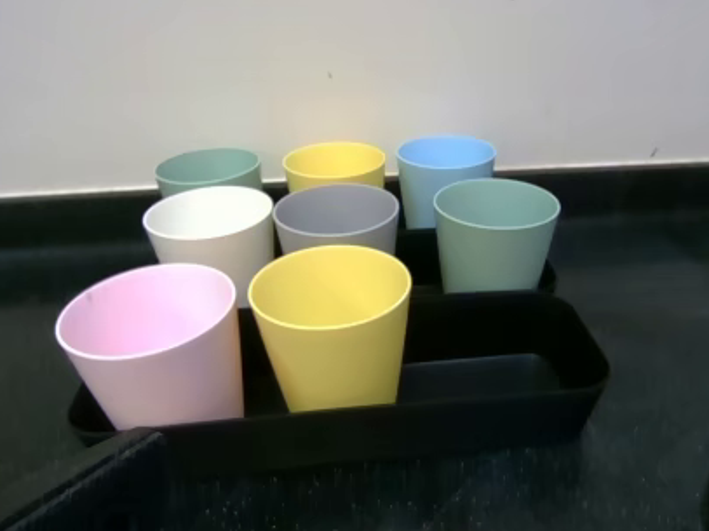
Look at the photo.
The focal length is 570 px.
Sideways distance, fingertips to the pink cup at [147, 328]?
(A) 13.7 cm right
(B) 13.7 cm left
B
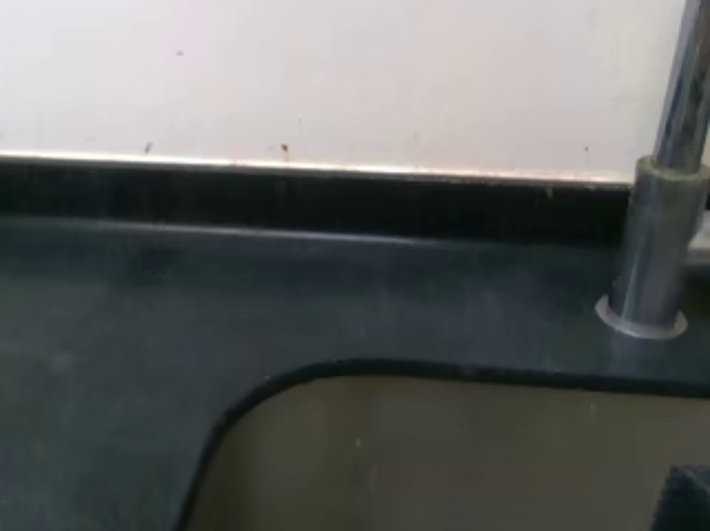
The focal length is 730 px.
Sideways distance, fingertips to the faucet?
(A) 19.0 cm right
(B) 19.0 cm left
A
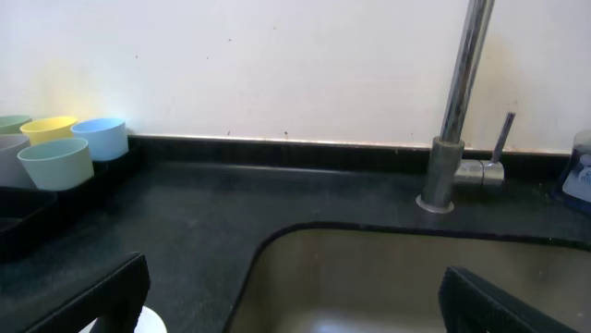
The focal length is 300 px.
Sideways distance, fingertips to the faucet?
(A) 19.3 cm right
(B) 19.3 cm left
A
